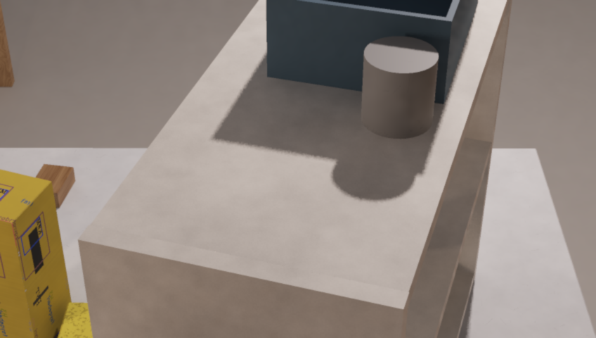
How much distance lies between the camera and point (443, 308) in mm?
932

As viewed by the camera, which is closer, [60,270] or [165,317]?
[165,317]

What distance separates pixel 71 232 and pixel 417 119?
65.4 cm

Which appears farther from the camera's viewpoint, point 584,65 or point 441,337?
point 584,65

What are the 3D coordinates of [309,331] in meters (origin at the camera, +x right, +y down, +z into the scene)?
(0.008, 0.105, 0.689)

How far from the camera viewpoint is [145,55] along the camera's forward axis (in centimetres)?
321.6

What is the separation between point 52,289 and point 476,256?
479mm

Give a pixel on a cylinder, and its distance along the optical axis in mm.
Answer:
(398,86), 778 mm

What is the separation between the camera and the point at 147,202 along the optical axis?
2.429 feet

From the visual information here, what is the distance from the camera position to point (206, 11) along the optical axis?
3.45 metres

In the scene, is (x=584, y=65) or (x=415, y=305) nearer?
(x=415, y=305)

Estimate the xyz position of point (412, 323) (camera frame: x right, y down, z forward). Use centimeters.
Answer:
(9.8, 13.2, 90.7)

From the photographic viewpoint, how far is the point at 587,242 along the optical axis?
2.51 m

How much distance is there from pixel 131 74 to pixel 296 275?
2.52 metres

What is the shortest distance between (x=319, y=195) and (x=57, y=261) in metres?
0.48

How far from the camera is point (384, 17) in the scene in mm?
816

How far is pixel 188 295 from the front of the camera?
0.70 metres

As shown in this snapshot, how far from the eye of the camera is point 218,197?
2.444ft
